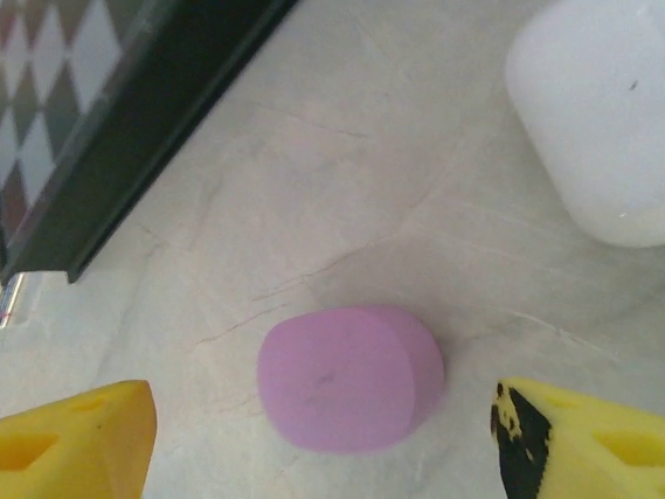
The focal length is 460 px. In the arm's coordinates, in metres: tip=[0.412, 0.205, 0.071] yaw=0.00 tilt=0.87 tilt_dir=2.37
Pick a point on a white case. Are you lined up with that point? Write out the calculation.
White case: pixel (618, 89)
Where the gripper would land if it went straight down: (401, 377)
Gap right in the picture ≈ 0.051 m
Gap up in the picture ≈ 0.063 m
Picture right, in the arm's axes = (cos(yaw), sin(yaw)) = (cos(0.00), sin(0.00)) = (1.000, 0.000)
Picture up, in the arm's axes = (-sin(yaw), cos(yaw)) = (0.000, 1.000)
Move = gap right · picture right + gap up · picture up = 0.051 · (1.000, 0.000) + 0.063 · (0.000, 1.000) = (0.051, 0.063) m
New position = tip + move = (0.412, 0.205) + (0.051, 0.063) = (0.463, 0.268) m
Distance to move = √(0.051² + 0.063²) = 0.081 m
Lined up (within 0.02 m)? 0.081 ≥ 0.02, so no
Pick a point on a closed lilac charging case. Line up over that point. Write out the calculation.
Closed lilac charging case: pixel (350, 380)
Where the gripper would land if it went straight down: (401, 377)
Gap right in the picture ≈ -0.016 m
Gap up in the picture ≈ -0.003 m
Picture right, in the arm's axes = (cos(yaw), sin(yaw)) = (cos(0.00), sin(0.00)) = (1.000, 0.000)
Picture up, in the arm's axes = (-sin(yaw), cos(yaw)) = (0.000, 1.000)
Move = gap right · picture right + gap up · picture up = -0.016 · (1.000, 0.000) + (-0.003) · (0.000, 1.000) = (-0.016, -0.003) m
New position = tip + move = (0.412, 0.205) + (-0.016, -0.003) = (0.396, 0.202) m
Distance to move = √((-0.016)² + (-0.003)²) = 0.016 m
Lined up to begin with (within 0.02 m)? 0.016 < 0.02, so yes
